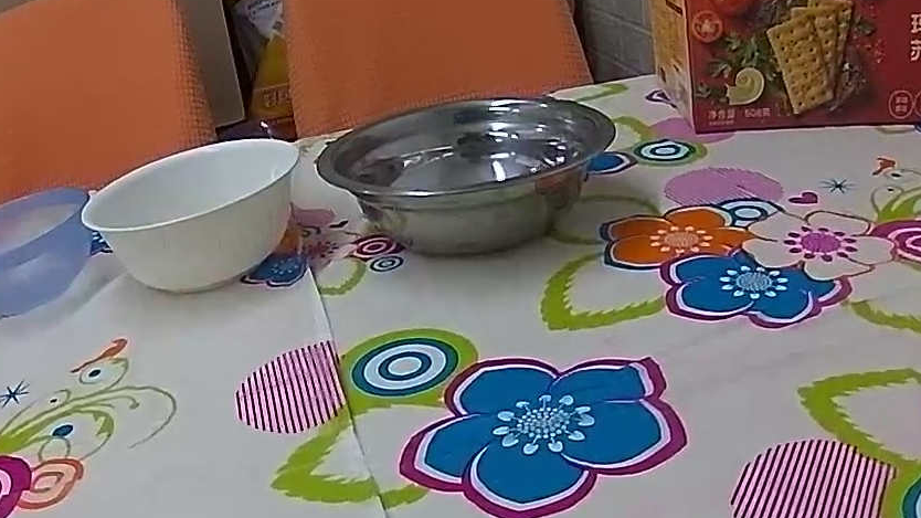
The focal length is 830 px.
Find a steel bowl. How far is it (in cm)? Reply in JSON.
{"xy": [421, 193], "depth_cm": 34.9}
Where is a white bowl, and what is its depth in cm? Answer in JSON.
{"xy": [194, 228], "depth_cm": 36.3}
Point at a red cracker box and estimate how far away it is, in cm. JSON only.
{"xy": [795, 9], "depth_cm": 43.3}
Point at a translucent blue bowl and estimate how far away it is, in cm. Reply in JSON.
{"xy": [10, 257], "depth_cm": 38.7}
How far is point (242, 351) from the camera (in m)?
0.346
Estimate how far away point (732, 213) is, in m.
0.385
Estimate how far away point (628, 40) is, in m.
1.157
